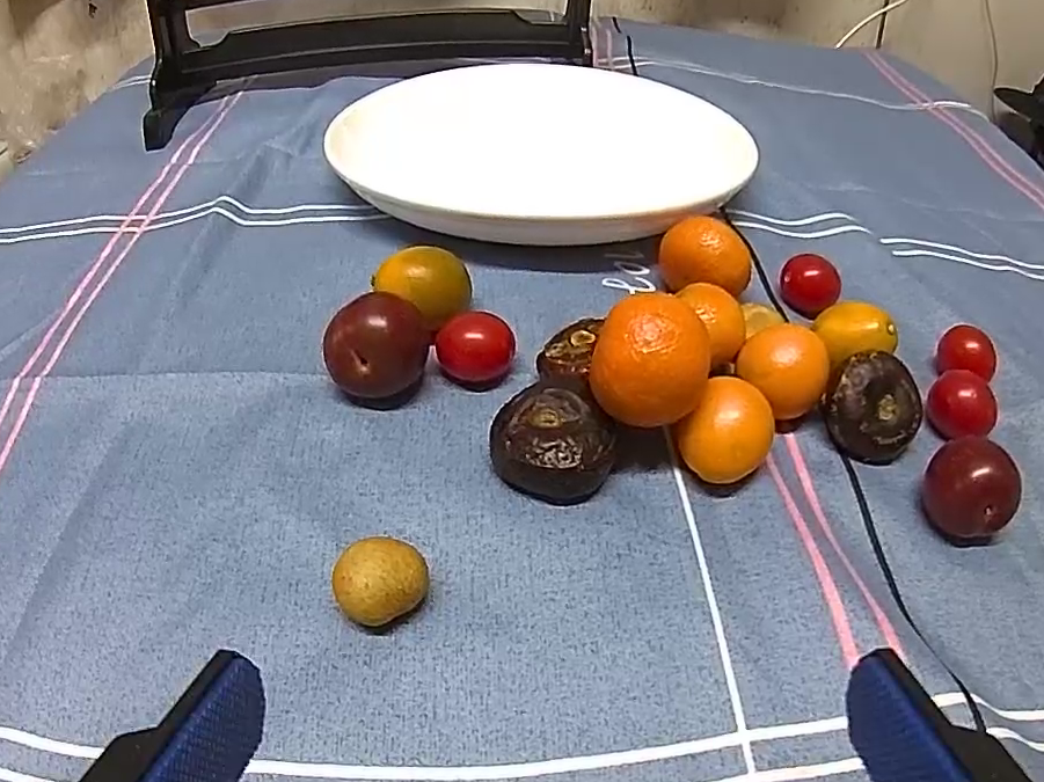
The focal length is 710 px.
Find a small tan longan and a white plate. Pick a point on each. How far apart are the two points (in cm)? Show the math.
Small tan longan: pixel (380, 582), depth: about 19.5 cm
White plate: pixel (542, 99), depth: about 47.3 cm
Gap in the image plane: about 30.0 cm
Depth gap = 47.3 - 19.5 = 27.8 cm
Distance = sqrt(gap in the image plane^2 + depth gap^2) = sqrt(30.0^2 + 27.8^2) = 40.9 cm
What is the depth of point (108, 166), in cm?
41.6
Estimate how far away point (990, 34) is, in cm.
105.6
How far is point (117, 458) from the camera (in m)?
0.24
